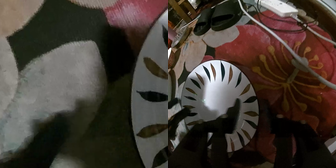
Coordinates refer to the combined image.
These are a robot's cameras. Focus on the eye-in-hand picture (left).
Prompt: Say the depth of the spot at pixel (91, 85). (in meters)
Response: ~0.153m

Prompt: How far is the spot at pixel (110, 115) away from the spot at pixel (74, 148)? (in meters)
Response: ~0.038m

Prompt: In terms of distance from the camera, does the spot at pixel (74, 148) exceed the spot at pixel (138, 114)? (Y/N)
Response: Y

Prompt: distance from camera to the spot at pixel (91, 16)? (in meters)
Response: ~0.162m

